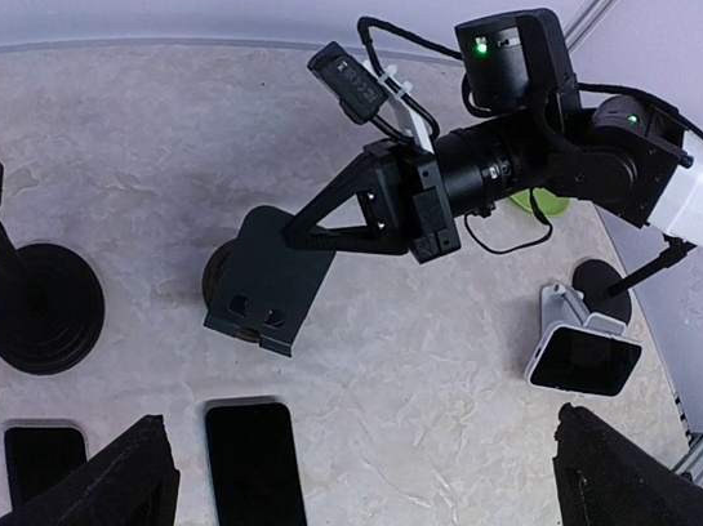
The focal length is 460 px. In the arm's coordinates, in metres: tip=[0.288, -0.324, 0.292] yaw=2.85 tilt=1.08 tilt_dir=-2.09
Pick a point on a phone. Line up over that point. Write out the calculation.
Phone: at (256, 480)
Going straight down, the gripper lands at: (227, 463)
Offset right in the picture ≈ 0.023 m
Offset up in the picture ≈ -0.012 m
Picture right, in the arm's axes = (cos(yaw), sin(yaw)) = (cos(2.85), sin(2.85)) = (-0.958, 0.287)
Picture up, in the arm's axes = (-sin(yaw), cos(yaw)) = (-0.287, -0.958)
Move = offset right × picture right + offset up × picture up = 0.023 × (-0.958, 0.287) + (-0.012) × (-0.287, -0.958) = (-0.019, 0.018) m
New position = tip + move = (0.288, -0.324) + (-0.019, 0.018) = (0.269, -0.306) m
Length of the move = √((-0.019)² + 0.018²) = 0.026 m
Lined up already (within 0.02 m)? 0.026 ≥ 0.02, so no
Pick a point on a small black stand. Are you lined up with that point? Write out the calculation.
Small black stand: at (43, 301)
Going straight down, the gripper lands at: (227, 463)
Offset right in the picture ≈ -0.165 m
Offset up in the picture ≈ 0.101 m
Picture right, in the arm's axes = (cos(yaw), sin(yaw)) = (cos(2.85), sin(2.85)) = (-0.958, 0.287)
Picture up, in the arm's axes = (-sin(yaw), cos(yaw)) = (-0.287, -0.958)
Move = offset right × picture right + offset up × picture up = -0.165 × (-0.958, 0.287) + 0.101 × (-0.287, -0.958) = (0.129, -0.144) m
New position = tip + move = (0.288, -0.324) + (0.129, -0.144) = (0.417, -0.468) m
Length of the move = √(0.129² + (-0.144)²) = 0.193 m
Lined up (within 0.02 m)? 0.193 ≥ 0.02, so no
